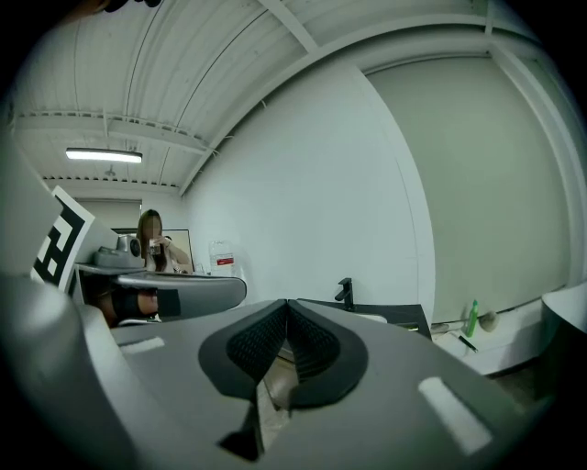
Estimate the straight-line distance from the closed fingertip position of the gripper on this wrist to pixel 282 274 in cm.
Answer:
105.5

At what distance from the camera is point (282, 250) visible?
43.99 inches

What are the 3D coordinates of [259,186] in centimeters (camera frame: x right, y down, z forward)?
(-33.2, -44.3, 126.8)

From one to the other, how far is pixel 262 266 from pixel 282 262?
0.26 m

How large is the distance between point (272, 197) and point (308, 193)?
351 millimetres

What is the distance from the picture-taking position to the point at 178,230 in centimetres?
270.5

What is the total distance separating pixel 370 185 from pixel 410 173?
0.791ft

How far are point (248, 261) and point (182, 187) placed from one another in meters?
2.79

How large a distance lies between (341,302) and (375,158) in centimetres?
92.6

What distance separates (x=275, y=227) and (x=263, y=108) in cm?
139.0

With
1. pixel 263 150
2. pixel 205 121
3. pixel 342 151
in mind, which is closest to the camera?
pixel 342 151

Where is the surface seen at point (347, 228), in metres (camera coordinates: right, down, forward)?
(0.325, -0.030, 0.814)

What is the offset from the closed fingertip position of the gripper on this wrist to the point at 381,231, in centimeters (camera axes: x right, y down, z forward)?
(49.4, -6.0, 59.3)

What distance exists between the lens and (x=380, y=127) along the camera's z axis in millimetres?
653

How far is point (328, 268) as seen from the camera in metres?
0.89

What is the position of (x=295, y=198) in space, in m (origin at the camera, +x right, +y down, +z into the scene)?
(0.015, -0.259, 1.026)

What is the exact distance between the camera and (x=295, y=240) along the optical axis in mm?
1035

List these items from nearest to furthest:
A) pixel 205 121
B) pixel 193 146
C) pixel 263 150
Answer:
pixel 263 150, pixel 205 121, pixel 193 146

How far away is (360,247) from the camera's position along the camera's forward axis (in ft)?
2.52

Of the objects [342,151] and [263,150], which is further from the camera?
[263,150]

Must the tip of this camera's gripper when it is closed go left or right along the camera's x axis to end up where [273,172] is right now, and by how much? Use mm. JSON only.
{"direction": "left", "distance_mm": 169}

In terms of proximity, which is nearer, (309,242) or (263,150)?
(309,242)

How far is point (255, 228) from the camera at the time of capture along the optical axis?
4.282 ft

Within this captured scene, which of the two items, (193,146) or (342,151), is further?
(193,146)

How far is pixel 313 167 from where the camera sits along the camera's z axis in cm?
93.4

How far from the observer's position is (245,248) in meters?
1.41

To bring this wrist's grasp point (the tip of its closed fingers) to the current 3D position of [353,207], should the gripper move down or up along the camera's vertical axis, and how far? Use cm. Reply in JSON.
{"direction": "up", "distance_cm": 20.4}
